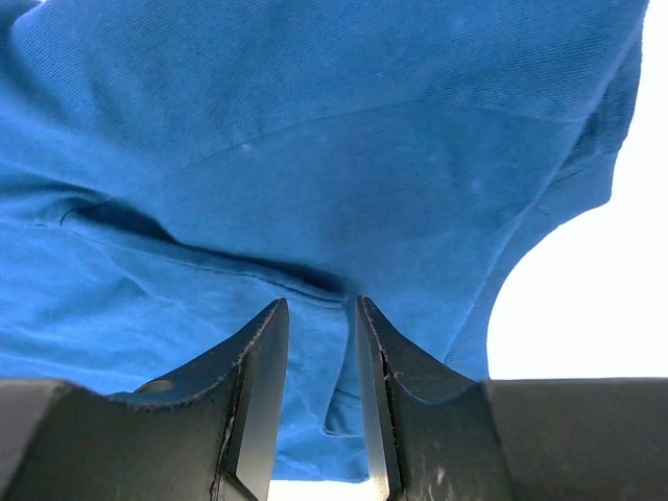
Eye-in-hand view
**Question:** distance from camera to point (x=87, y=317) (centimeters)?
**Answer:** 23.6 cm

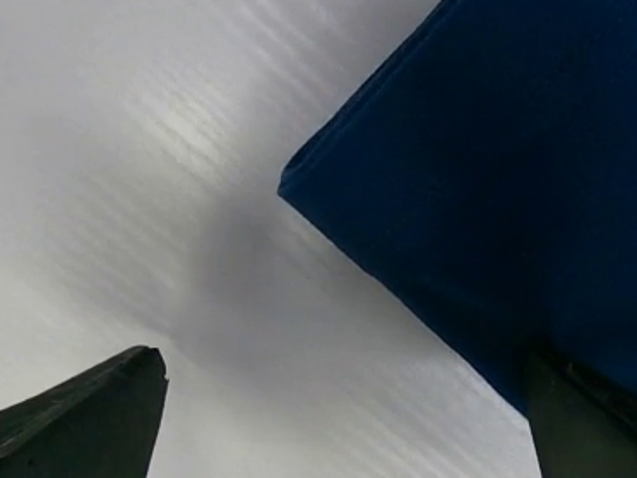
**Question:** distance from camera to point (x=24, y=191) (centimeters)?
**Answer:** 15.7 cm

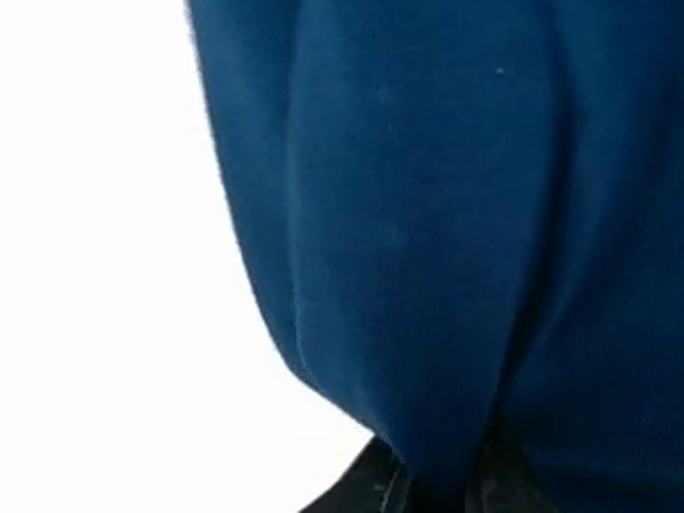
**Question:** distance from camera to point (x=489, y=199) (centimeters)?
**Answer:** 12.9 cm

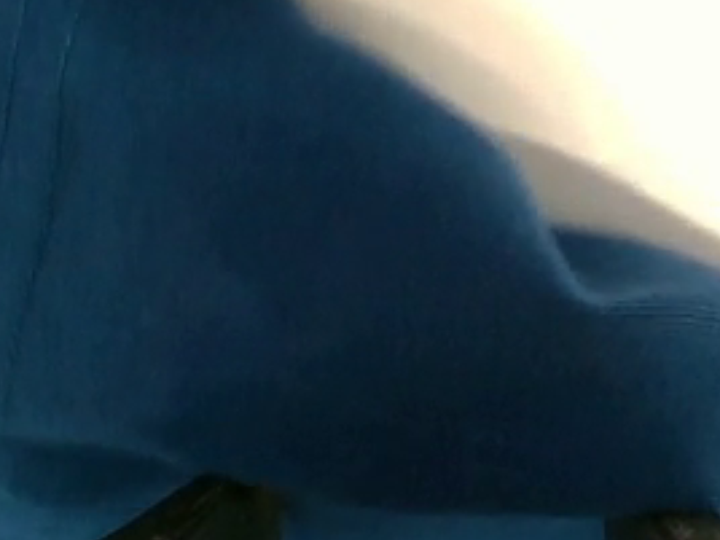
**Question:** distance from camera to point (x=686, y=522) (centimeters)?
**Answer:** 10.4 cm

